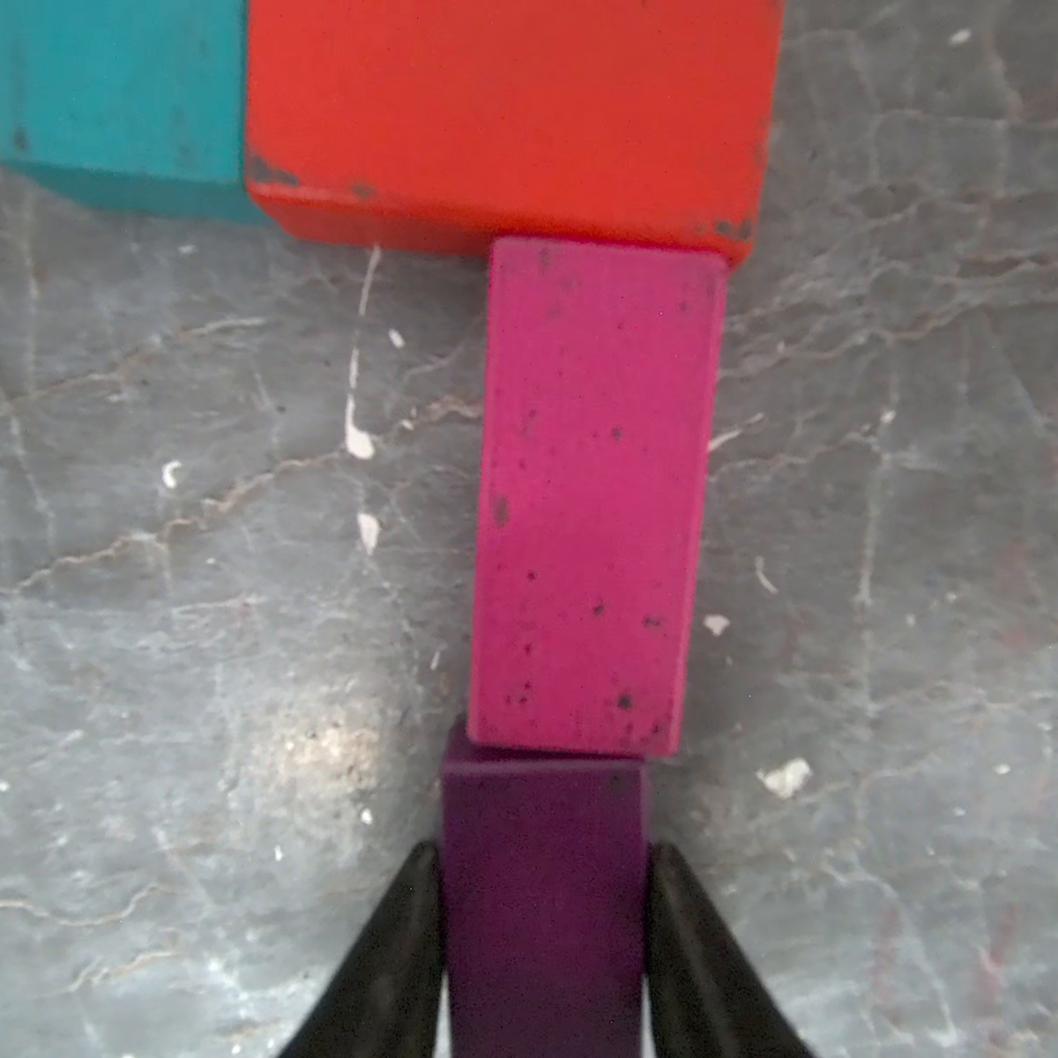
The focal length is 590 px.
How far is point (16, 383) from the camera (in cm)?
8.5
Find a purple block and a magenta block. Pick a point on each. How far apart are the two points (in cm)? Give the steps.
Purple block: at (547, 806), depth ~ 8.0 cm
Magenta block: at (592, 496), depth ~ 7.4 cm
Gap across the image ~ 3.9 cm
Depth gap = 8.0 - 7.4 = 0.6 cm
Total distance = sqrt(gap across the image**2 + depth gap**2) = sqrt(3.9**2 + 0.6**2) = 3.9 cm
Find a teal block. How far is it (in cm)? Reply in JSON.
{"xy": [115, 88], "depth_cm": 6.6}
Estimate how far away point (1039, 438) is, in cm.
8.8
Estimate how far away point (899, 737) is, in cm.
9.6
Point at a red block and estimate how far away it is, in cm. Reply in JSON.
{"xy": [510, 111], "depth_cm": 6.6}
